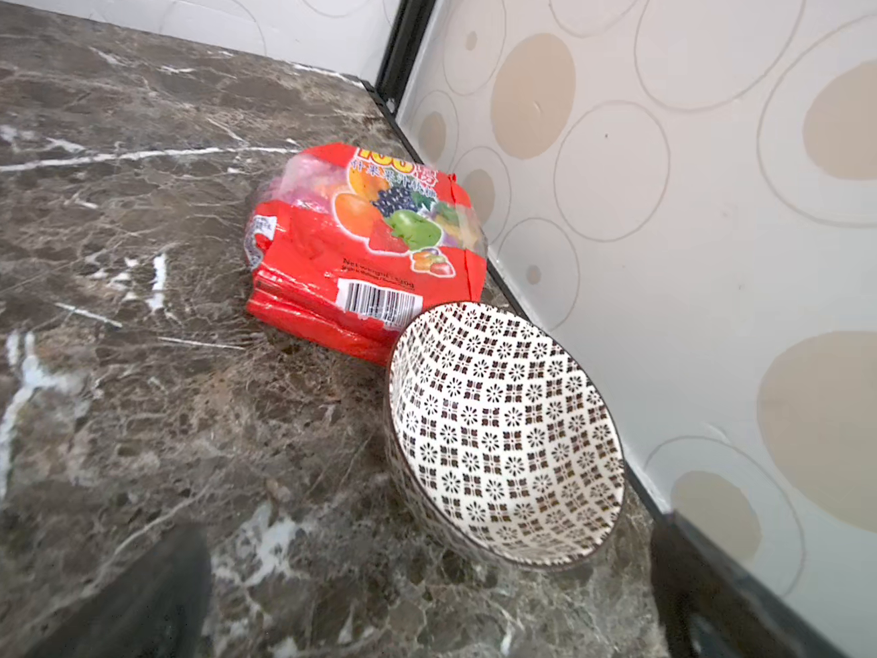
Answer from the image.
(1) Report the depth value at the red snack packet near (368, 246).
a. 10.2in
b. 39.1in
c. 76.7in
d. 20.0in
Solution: a
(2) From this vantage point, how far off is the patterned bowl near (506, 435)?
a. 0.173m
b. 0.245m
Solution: b
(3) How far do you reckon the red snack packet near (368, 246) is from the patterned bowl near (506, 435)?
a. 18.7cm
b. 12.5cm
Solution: b
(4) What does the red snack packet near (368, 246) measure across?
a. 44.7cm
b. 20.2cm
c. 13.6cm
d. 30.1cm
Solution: c
